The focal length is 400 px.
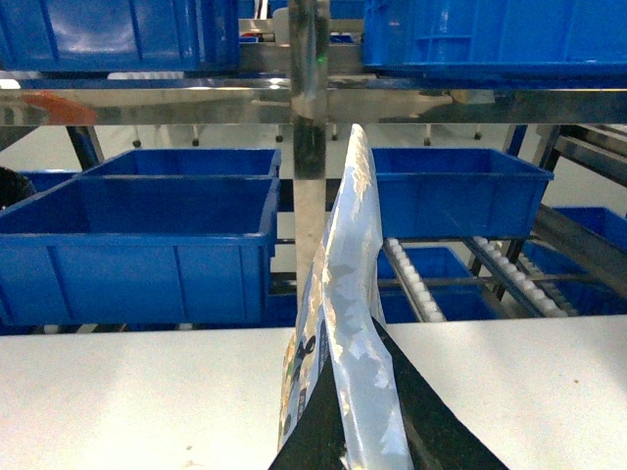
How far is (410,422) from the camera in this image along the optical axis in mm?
64

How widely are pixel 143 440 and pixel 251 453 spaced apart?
12.9 cm

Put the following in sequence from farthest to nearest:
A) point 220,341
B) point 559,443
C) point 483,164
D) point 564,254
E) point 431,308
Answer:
point 483,164
point 564,254
point 431,308
point 220,341
point 559,443

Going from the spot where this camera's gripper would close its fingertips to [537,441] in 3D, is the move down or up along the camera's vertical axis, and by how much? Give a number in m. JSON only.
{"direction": "down", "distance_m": 0.212}

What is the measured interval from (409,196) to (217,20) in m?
0.556

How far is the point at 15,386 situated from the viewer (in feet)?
1.668

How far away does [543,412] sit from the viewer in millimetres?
488

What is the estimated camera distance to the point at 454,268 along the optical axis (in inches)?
55.57

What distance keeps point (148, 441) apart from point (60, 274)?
0.317 m

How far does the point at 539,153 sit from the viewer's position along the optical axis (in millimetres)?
1171

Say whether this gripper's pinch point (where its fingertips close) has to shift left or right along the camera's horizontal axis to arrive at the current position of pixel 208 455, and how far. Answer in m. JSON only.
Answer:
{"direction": "left", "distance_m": 0.139}

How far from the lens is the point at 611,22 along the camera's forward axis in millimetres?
374

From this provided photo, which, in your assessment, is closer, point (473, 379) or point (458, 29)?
point (458, 29)

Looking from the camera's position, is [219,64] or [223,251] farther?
[219,64]

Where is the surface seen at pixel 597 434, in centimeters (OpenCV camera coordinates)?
(32.4, 23.0, 46.6)

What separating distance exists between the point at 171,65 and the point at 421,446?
0.710m

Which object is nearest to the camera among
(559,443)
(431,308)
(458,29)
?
(458,29)

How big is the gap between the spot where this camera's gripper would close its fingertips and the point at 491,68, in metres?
0.384

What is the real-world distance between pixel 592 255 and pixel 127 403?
38.15 inches

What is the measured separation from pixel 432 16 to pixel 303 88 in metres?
0.144

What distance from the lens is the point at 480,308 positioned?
1.198 m

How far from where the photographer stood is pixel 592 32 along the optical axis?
0.377 metres

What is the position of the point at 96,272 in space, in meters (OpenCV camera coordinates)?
(-0.355, 0.049, 0.613)

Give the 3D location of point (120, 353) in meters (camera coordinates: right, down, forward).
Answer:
(-0.286, 0.158, 0.550)

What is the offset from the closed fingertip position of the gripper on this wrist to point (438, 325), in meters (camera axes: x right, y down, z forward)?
(0.165, 0.105, 0.499)

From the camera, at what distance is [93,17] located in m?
0.602

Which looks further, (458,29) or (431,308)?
(431,308)
